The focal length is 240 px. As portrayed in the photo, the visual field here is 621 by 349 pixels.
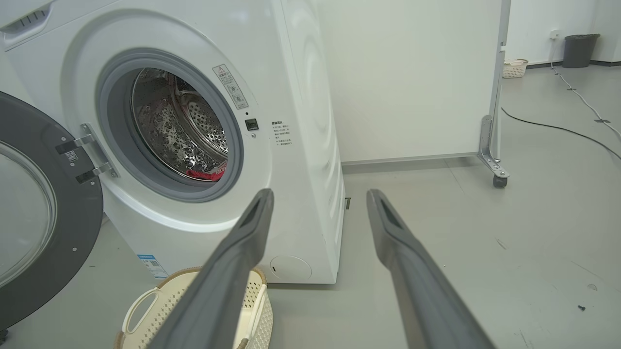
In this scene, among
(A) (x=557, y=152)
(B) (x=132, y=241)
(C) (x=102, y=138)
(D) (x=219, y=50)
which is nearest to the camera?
(D) (x=219, y=50)

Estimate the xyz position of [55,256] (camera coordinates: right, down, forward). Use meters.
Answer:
(-0.516, 0.140, 0.471)

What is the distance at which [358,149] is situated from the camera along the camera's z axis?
106.8 centimetres

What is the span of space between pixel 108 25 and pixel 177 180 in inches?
13.56

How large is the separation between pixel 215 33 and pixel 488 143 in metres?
1.056

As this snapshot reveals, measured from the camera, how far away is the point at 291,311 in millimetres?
615

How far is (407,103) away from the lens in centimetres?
93.6

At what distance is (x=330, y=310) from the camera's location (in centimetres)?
59.5

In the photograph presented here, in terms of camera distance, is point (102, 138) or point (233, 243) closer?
point (233, 243)

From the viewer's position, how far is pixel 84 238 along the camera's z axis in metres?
0.518

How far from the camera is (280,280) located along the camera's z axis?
653 mm

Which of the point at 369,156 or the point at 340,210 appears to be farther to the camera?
the point at 369,156

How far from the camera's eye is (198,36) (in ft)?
1.258

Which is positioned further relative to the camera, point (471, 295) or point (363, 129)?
point (363, 129)

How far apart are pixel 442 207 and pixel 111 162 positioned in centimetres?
99.9

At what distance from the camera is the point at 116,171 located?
0.574 metres

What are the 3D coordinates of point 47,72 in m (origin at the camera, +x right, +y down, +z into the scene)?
(-0.519, -0.233, 0.455)

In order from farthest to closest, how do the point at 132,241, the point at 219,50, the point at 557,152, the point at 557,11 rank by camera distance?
1. the point at 557,11
2. the point at 557,152
3. the point at 132,241
4. the point at 219,50

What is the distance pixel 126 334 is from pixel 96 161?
0.386m

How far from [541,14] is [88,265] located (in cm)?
402.7

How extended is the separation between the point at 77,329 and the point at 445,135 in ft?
4.726

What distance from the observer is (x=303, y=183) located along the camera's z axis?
0.474 m

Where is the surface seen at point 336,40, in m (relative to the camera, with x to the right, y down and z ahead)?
(0.110, -0.549, 0.875)
